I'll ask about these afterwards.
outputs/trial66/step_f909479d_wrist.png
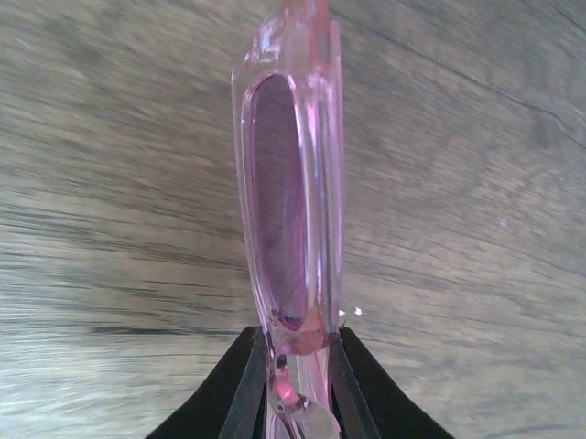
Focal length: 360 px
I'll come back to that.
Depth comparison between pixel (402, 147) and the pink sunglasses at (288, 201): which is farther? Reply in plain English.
Probably pixel (402, 147).
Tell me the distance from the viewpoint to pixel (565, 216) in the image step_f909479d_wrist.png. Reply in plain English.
Around 17.8 centimeters.
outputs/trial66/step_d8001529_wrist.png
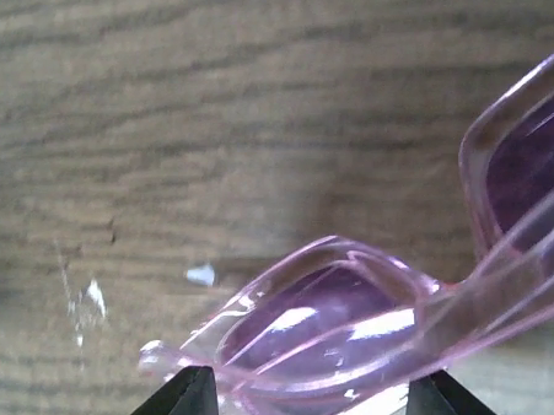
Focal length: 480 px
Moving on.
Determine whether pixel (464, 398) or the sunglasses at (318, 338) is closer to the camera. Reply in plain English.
Going with pixel (464, 398).
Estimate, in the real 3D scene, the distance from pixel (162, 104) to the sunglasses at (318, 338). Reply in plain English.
Straight line: 6.7 centimeters.
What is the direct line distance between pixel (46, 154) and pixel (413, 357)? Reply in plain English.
The distance is about 10.9 centimeters.
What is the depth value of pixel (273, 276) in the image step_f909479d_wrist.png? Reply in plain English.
It's roughly 10.4 centimeters from the lens.
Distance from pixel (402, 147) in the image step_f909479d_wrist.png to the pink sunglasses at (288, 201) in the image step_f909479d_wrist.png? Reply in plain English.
Best guess: 5.9 centimeters.
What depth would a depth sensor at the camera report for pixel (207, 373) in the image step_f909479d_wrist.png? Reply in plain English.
Close to 11.8 centimeters.
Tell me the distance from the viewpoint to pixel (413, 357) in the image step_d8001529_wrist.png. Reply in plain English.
10.6 centimeters.
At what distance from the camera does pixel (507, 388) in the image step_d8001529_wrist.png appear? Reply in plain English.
Estimated at 10.4 centimeters.
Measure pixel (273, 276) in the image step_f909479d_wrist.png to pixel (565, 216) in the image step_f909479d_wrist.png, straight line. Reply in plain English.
About 16.3 centimeters, straight-line.
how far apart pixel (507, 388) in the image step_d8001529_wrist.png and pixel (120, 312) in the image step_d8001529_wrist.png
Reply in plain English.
They're about 10.3 centimeters apart.
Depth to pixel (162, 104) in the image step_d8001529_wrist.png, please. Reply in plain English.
It's roughly 11.7 centimeters from the lens.
